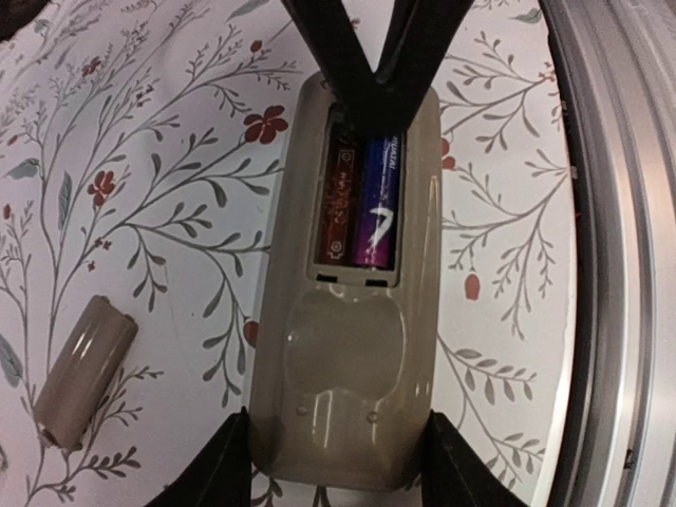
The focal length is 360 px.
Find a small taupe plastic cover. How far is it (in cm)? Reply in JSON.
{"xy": [97, 345], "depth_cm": 10.4}
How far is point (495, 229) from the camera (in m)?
0.115
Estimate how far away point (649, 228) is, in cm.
11.3
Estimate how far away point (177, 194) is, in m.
0.123
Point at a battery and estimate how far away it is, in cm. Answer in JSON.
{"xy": [378, 201], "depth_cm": 9.6}
